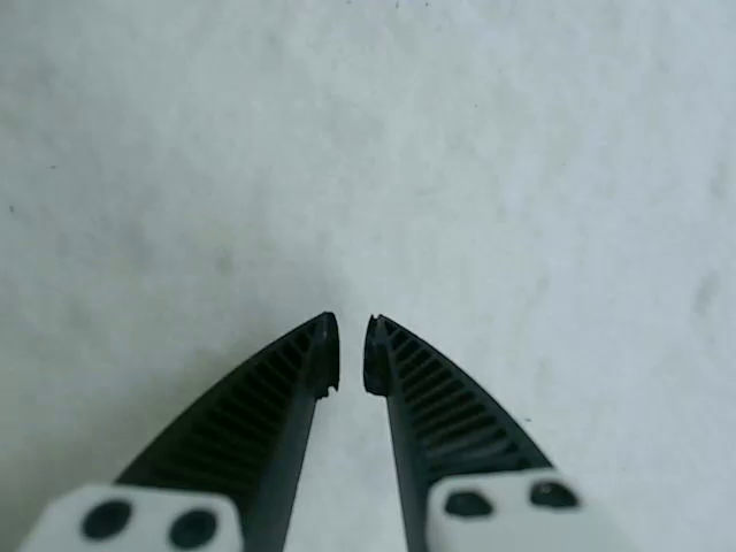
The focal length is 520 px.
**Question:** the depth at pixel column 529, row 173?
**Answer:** 17.4cm.

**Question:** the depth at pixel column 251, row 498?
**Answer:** 7.9cm.

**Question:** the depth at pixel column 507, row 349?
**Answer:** 17.2cm.

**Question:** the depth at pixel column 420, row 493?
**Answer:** 8.6cm.

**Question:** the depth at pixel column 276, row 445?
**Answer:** 8.9cm.

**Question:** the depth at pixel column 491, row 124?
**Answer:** 17.1cm.

